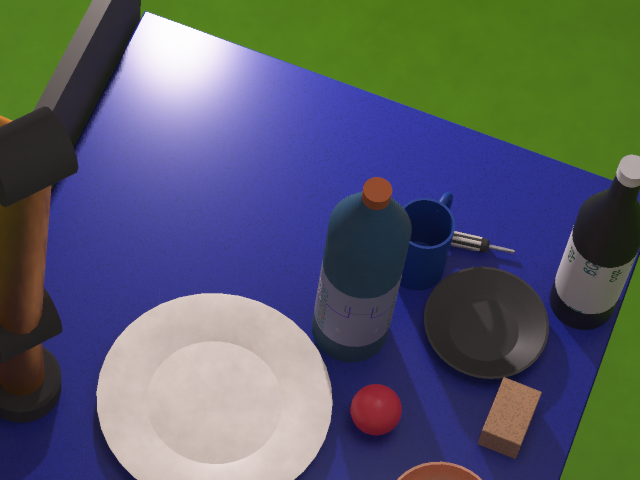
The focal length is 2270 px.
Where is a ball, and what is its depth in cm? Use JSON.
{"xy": [376, 409], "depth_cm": 248.8}
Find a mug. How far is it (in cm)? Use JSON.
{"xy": [428, 241], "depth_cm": 264.8}
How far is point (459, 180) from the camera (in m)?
2.71
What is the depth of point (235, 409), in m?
2.53
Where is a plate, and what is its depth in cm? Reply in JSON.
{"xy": [214, 392], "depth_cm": 253.8}
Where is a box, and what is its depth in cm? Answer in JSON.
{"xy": [509, 418], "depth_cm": 251.4}
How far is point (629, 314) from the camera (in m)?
3.63
